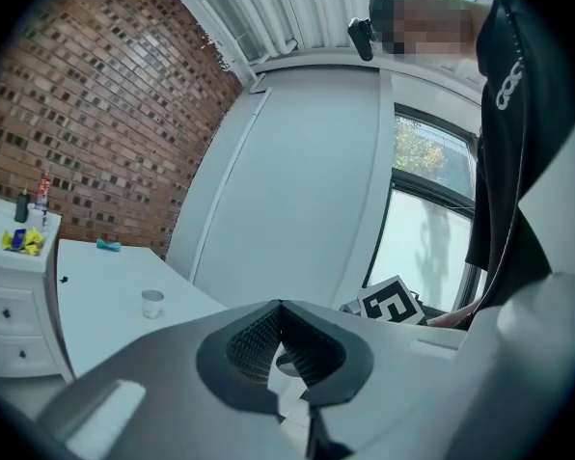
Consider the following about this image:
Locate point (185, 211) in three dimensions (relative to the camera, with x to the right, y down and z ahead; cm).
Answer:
(-83.1, -15.3, 103.6)

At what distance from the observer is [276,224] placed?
794 millimetres

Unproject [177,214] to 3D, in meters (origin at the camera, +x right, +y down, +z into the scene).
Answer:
(-0.924, -0.133, 1.048)

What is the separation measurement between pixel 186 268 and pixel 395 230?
4.894 feet

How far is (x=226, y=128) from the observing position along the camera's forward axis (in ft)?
3.524

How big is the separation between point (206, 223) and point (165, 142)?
0.680 metres

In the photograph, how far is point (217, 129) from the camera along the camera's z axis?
1.103m

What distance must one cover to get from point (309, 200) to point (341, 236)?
0.253 meters

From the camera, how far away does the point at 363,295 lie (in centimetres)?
17.5

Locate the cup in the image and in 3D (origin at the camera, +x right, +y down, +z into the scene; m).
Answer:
[151,302], at (-0.421, 0.227, 0.321)

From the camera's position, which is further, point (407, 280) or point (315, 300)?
point (407, 280)

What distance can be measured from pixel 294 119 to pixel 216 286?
125.8 cm

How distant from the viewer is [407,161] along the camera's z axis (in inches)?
32.99

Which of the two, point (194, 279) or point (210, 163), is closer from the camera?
point (194, 279)

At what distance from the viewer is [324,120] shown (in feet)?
2.691

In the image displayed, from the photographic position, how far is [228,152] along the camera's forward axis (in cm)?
100.7

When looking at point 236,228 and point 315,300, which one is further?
point 236,228

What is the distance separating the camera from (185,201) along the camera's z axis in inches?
41.62
